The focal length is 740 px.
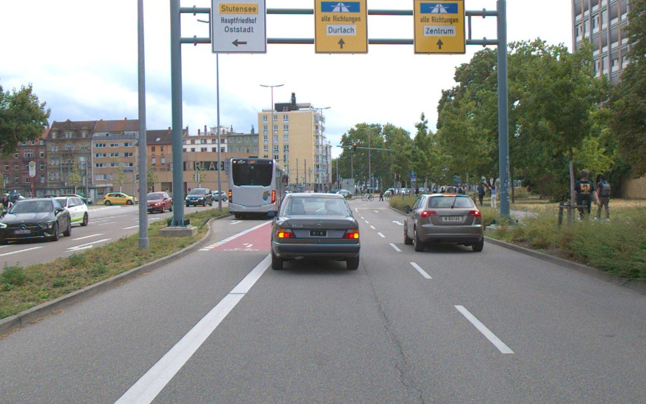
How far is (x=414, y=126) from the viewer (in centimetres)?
4508

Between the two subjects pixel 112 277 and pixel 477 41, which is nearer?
pixel 112 277

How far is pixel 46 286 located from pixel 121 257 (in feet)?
15.3

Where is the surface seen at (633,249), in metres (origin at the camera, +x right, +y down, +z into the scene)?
(4.98, 0.73, 11.59)

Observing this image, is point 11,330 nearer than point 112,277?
Yes

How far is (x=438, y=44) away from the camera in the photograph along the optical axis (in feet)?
78.7

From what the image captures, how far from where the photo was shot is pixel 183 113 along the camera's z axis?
23.5m

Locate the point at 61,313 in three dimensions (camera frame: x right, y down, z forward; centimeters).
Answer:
(-313, 128, 903)

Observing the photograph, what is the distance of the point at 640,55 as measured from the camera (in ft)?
128

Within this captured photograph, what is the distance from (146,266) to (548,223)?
10.8 metres

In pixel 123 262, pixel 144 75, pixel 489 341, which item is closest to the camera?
pixel 489 341

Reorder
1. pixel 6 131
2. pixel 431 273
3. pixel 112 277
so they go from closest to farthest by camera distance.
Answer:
pixel 112 277 < pixel 431 273 < pixel 6 131

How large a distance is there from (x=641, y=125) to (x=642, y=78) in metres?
2.42

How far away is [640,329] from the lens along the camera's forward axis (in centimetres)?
782

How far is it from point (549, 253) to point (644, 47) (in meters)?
27.3

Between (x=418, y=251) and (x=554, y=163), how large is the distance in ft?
123

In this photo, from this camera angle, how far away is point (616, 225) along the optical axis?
12.8 metres

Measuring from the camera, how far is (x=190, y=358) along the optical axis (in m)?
6.79

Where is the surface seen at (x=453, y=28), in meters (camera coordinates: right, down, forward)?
(4.31, -5.44, 24.00)

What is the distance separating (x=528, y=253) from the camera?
17528mm

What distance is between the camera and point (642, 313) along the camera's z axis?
8799 mm

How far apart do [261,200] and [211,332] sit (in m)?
32.0

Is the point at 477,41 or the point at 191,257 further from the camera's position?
the point at 477,41
